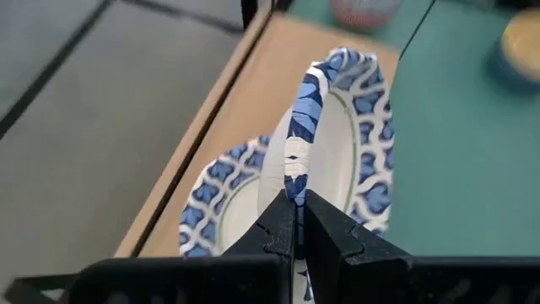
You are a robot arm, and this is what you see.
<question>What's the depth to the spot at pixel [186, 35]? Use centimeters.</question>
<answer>138.9</answer>
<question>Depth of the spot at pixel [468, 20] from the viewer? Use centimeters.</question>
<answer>47.5</answer>
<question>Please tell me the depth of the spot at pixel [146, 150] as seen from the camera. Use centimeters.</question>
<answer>115.6</answer>
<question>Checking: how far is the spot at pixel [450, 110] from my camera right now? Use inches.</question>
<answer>16.0</answer>
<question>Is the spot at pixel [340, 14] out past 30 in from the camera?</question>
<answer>No</answer>
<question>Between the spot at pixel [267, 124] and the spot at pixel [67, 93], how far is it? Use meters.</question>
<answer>1.355</answer>
